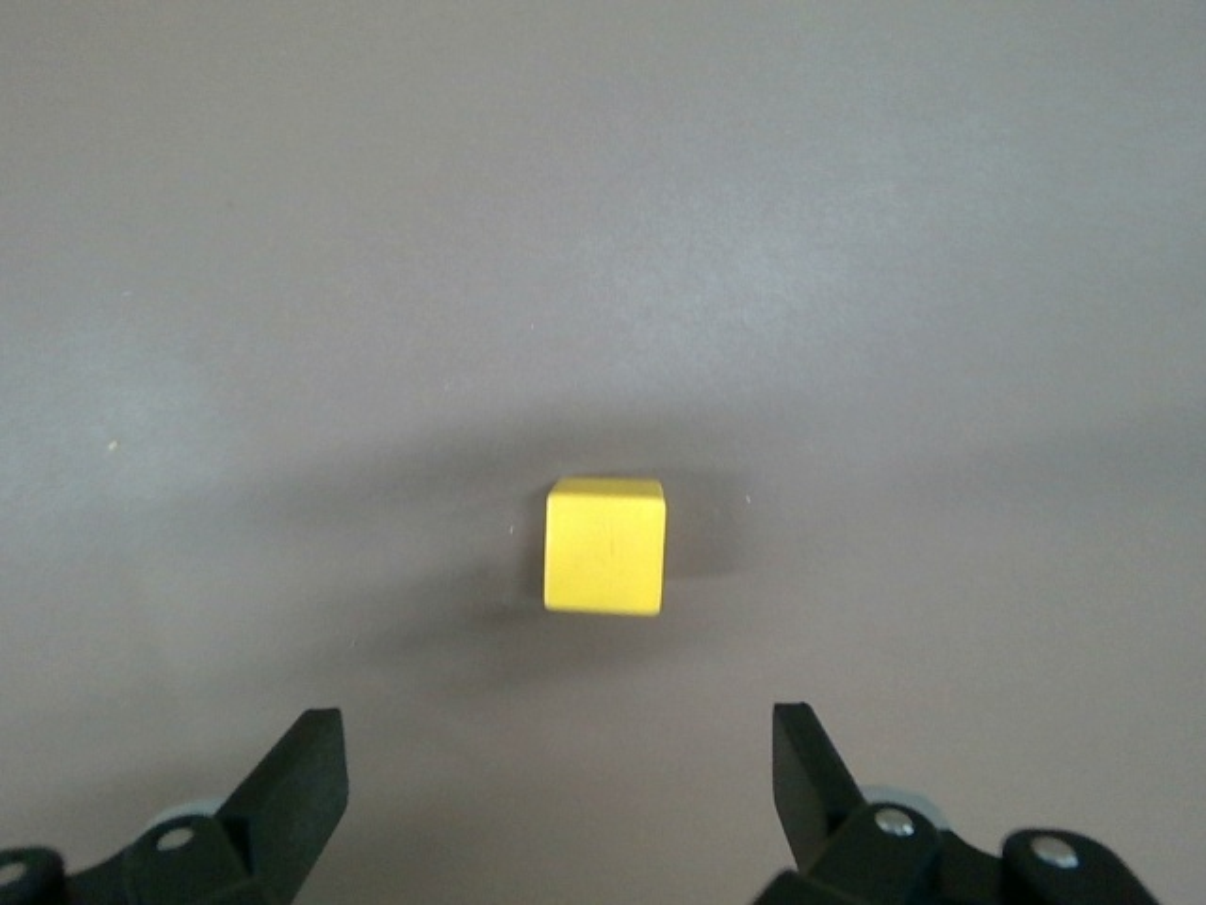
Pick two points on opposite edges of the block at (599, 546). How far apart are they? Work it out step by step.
Physical span ≈ 5.3 cm
Edge pixels: (543, 546), (666, 546)
Apparent span = 666 − 543 = 123 px
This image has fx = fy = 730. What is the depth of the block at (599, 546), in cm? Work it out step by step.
Depth = focal length × physical span / apparent span = 730 × 5.3 / 123 = 31.5 cm
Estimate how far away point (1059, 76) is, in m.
0.322
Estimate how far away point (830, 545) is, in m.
0.352
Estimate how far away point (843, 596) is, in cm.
35.5
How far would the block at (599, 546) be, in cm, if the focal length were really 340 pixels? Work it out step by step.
Depth = focal length × physical span / apparent span = 340 × 5.3 / 123 = 14.7 cm
